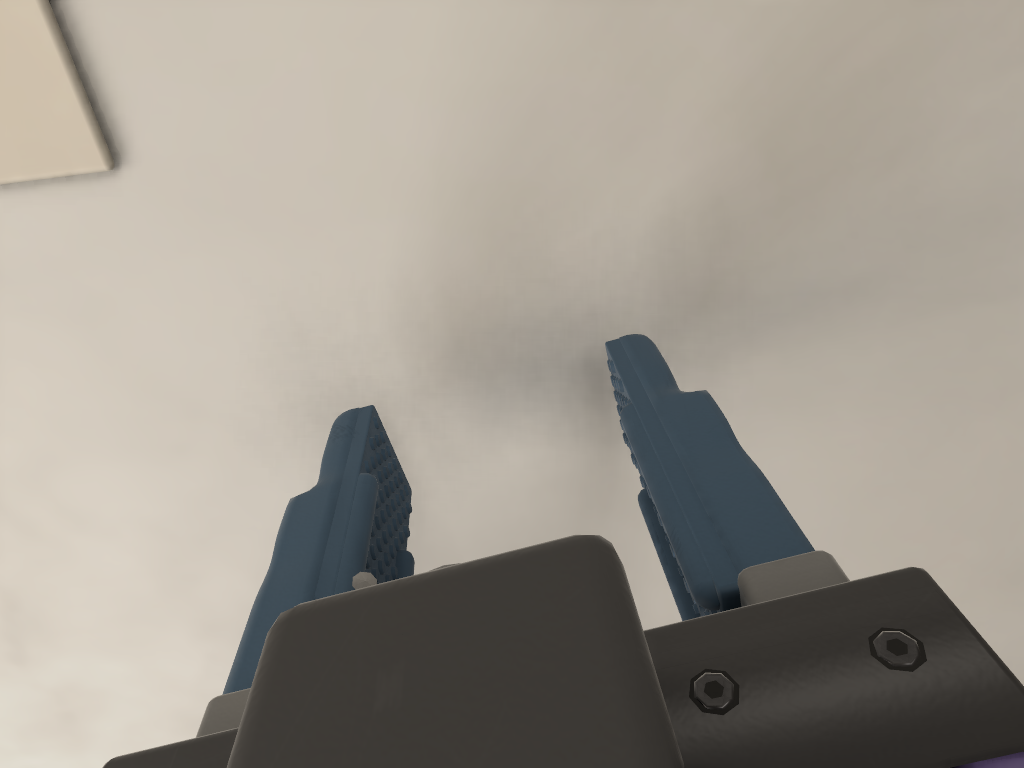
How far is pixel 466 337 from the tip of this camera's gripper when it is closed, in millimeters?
25

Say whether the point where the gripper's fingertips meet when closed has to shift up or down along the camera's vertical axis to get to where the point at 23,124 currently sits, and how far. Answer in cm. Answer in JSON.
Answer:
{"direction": "up", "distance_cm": 6.2}

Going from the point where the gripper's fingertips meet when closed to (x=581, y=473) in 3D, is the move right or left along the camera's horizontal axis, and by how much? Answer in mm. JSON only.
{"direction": "right", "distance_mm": 23}

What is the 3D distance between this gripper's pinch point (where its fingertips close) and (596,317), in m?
0.037

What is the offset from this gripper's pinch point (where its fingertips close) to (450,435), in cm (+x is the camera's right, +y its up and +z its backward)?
(-1.5, -0.6, -2.4)

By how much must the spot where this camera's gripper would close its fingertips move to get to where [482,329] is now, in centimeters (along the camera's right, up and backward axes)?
(-0.5, 2.3, -0.9)

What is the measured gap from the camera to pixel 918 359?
0.181 metres

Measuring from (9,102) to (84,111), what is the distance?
14mm

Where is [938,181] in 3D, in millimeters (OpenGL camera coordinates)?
(103, 49, -156)

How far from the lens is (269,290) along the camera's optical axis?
0.515 feet

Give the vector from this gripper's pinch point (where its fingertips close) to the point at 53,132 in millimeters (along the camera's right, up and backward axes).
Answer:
(-93, 61, 24)

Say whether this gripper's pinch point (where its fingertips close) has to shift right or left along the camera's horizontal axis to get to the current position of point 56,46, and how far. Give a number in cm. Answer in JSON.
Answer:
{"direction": "left", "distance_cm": 8.7}

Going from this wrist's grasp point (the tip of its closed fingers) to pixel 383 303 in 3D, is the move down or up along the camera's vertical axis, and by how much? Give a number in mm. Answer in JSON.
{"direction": "up", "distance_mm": 29}

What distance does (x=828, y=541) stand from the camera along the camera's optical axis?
215 mm

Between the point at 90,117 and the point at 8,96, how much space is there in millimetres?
15

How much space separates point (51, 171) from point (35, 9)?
0.101 feet

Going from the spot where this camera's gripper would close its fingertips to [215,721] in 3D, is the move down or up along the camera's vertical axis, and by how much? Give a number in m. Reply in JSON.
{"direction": "down", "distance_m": 0.036}

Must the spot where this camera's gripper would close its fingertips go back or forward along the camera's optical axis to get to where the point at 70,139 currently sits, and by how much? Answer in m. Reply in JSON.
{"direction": "back", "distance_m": 0.024}

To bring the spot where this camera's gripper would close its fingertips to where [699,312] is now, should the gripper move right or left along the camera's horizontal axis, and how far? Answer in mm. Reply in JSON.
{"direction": "right", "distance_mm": 51}

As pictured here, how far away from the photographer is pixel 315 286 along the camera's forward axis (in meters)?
0.157
